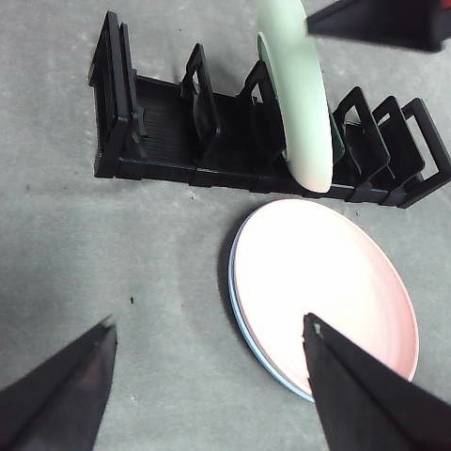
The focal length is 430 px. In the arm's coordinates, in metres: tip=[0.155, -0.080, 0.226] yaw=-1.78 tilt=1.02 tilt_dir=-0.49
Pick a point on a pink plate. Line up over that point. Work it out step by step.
Pink plate: pixel (326, 283)
Going straight down, the gripper lands at: (81, 435)
Offset right in the picture ≈ 0.220 m
Offset up in the picture ≈ 0.152 m
Picture right, in the arm's axes = (cos(yaw), sin(yaw)) = (cos(-1.78), sin(-1.78)) = (-0.208, -0.978)
Picture up, in the arm's axes = (-sin(yaw), cos(yaw)) = (0.978, -0.208)
Move = offset right · picture right + offset up · picture up = 0.220 · (-0.208, -0.978) + 0.152 · (0.978, -0.208) = (0.103, -0.247) m
Target = tip + move = (0.155, -0.080) + (0.103, -0.247) = (0.258, -0.327) m
Length of the move = √(0.103² + (-0.247)²) = 0.268 m
Lined up already (within 0.02 m)? 0.268 ≥ 0.02, so no
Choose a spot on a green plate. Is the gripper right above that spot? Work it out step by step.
Green plate: pixel (298, 104)
Going straight down, the gripper lands at: (81, 435)
Offset right in the picture ≈ 0.106 m
Offset up in the picture ≈ 0.223 m
Picture right, in the arm's axes = (cos(yaw), sin(yaw)) = (cos(-1.78), sin(-1.78)) = (-0.208, -0.978)
Picture up, in the arm's axes = (-sin(yaw), cos(yaw)) = (0.978, -0.208)
Move = offset right · picture right + offset up · picture up = 0.106 · (-0.208, -0.978) + 0.223 · (0.978, -0.208) = (0.196, -0.150) m
Target = tip + move = (0.155, -0.080) + (0.196, -0.150) = (0.351, -0.230) m
Length of the move = √(0.196² + (-0.150)²) = 0.247 m
Lined up (within 0.02 m)? 0.247 ≥ 0.02, so no
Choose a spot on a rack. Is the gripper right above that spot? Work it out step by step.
Rack: pixel (158, 132)
Going straight down, the gripper lands at: (81, 435)
Offset right in the picture ≈ 0.025 m
Offset up in the picture ≈ 0.268 m
Picture right, in the arm's axes = (cos(yaw), sin(yaw)) = (cos(-1.78), sin(-1.78)) = (-0.208, -0.978)
Picture up, in the arm's axes = (-sin(yaw), cos(yaw)) = (0.978, -0.208)
Move = offset right · picture right + offset up · picture up = 0.025 · (-0.208, -0.978) + 0.268 · (0.978, -0.208) = (0.257, -0.080) m
Target = tip + move = (0.155, -0.080) + (0.257, -0.080) = (0.412, -0.160) m
Length of the move = √(0.257² + (-0.080)²) = 0.269 m
Lined up (within 0.02 m)? 0.269 ≥ 0.02, so no
